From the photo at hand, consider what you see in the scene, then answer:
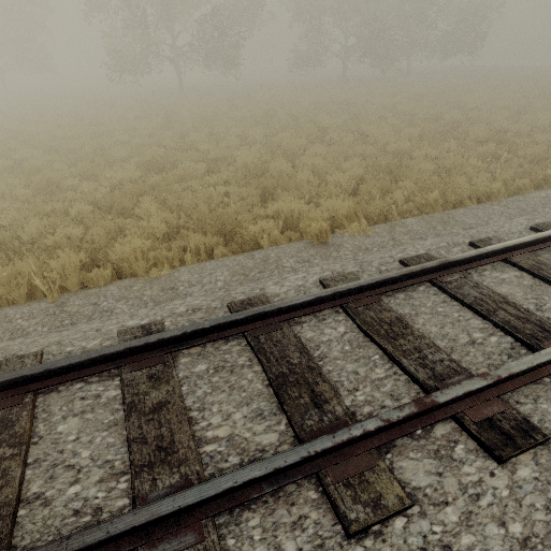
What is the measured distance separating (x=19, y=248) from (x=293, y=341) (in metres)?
5.92

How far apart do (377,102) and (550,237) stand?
61.1 feet

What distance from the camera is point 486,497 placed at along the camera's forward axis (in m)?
2.30

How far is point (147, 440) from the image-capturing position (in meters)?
2.50

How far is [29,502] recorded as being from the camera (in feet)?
7.10

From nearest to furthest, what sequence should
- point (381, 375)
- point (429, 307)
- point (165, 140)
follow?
point (381, 375), point (429, 307), point (165, 140)

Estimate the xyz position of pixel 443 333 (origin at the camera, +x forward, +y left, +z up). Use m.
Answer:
(3.63, -1.69, -0.60)

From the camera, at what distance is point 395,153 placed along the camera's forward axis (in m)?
10.9

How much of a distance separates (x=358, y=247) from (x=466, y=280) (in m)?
1.63

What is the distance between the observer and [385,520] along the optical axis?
2151 mm

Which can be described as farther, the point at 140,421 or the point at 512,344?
the point at 512,344

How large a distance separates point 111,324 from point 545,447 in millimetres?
4024

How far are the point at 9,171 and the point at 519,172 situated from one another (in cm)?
1474

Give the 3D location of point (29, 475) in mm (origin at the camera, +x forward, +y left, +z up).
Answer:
(2314, 1781, -1445)

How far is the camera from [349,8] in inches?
1205

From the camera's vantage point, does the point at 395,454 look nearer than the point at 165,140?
Yes

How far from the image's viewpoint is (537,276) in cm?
447

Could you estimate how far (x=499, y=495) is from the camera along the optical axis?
2.32 meters

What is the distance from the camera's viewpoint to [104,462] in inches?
95.0

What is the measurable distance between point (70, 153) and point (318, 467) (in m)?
13.7

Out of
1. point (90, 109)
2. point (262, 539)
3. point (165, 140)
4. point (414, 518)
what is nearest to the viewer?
point (262, 539)

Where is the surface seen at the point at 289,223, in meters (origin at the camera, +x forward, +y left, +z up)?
(7.12, -0.26, 1.05)

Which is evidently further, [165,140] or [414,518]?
[165,140]
